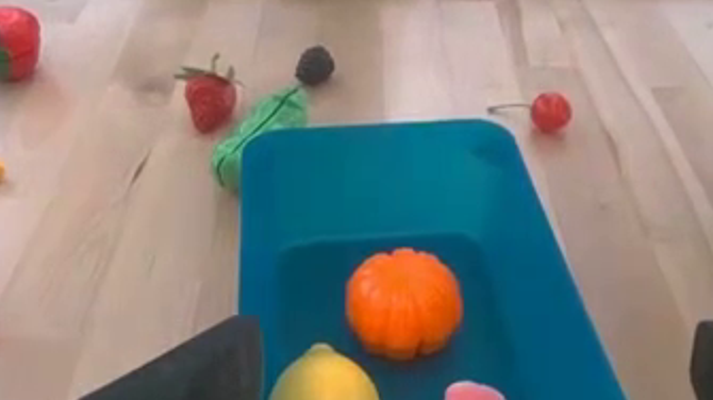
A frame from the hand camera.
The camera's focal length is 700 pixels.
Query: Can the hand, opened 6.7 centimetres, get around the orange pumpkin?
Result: yes
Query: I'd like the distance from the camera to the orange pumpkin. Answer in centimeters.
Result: approx. 29.8 centimetres
